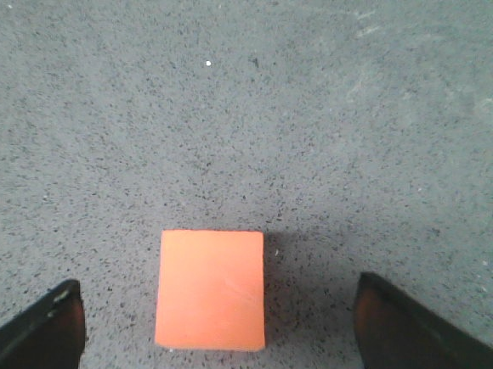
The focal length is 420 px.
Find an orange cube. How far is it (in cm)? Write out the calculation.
Pixel: (211, 288)
Endpoints: (209, 349), (212, 230)
Apparent span = √((212 − 209)² + (349 − 230)²) = 119 px
Real span ≈ 6.5 cm
Depth = focal length × real span ÷ apparent span = 420 × 6.5 ÷ 119 = 22.9 cm
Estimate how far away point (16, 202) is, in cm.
31.8
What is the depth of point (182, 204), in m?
0.319
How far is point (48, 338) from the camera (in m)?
0.091
